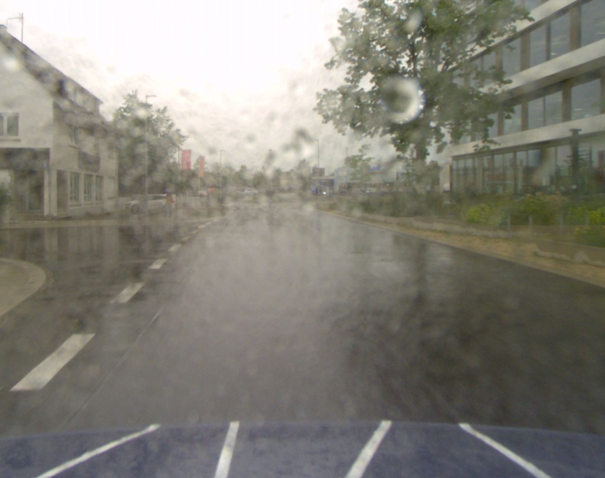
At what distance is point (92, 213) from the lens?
28.4 meters

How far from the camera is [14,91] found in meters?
21.2

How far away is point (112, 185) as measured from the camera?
34510 mm

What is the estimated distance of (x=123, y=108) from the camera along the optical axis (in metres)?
43.0

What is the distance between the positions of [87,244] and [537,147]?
3550 cm

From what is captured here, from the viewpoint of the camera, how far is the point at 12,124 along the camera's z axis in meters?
21.6

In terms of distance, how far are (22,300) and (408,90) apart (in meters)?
23.5

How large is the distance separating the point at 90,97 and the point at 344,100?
18.0 meters

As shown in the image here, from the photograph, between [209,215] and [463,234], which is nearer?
[463,234]

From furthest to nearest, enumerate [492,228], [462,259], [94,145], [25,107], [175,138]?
[175,138] → [94,145] → [25,107] → [492,228] → [462,259]

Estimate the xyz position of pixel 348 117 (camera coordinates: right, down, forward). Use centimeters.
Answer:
(225, -652, 2407)

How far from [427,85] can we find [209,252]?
17492 millimetres

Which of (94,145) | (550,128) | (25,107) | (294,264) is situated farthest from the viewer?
(550,128)

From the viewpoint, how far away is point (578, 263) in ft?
33.7

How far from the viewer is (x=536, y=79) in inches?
1367

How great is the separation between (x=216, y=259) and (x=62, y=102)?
17.2 metres

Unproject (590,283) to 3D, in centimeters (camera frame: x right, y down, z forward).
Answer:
(501, 73, 898)

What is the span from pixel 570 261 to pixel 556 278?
4.79 feet

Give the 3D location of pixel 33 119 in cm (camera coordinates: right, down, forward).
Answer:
(-1442, -629, 2153)

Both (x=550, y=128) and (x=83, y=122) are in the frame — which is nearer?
(x=83, y=122)

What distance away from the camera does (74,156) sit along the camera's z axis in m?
25.1

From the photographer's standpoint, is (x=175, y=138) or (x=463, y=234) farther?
(x=175, y=138)

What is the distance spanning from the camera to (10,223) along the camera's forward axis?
21754mm
